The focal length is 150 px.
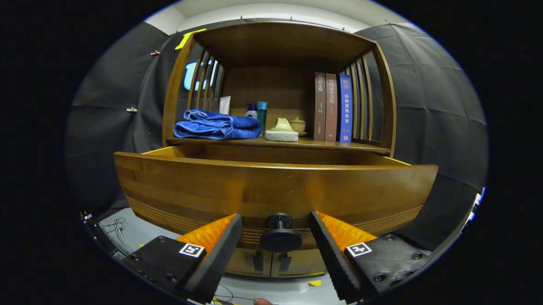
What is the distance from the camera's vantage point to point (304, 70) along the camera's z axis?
1.830 feet

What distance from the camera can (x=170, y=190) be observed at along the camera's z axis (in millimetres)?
135

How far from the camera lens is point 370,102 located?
0.335 meters

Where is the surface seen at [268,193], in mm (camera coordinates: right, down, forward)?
(-3, 44, 132)

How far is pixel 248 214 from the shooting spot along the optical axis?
13.5 cm

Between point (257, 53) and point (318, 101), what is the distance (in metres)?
0.321

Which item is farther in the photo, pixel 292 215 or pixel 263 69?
pixel 263 69

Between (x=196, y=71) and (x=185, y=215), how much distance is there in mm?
440

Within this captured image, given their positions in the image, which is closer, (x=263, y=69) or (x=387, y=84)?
(x=387, y=84)

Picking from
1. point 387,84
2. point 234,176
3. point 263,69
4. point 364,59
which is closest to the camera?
point 234,176

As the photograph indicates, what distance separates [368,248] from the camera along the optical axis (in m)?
0.053

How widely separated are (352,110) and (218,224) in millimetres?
502

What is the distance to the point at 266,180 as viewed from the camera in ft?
0.425

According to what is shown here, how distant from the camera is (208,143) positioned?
275 millimetres

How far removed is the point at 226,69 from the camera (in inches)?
22.32

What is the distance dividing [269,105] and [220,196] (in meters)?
0.536

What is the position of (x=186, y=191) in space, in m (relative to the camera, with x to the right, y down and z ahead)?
(-0.092, 0.047, 0.134)

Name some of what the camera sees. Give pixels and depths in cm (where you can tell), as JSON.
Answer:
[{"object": "small lidded pot", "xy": [297, 124], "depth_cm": 50.3}, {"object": "dark round knob", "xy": [280, 235]}, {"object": "folded blue towel", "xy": [217, 125]}, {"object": "pale sponge-like block", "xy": [281, 135], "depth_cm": 30.2}]
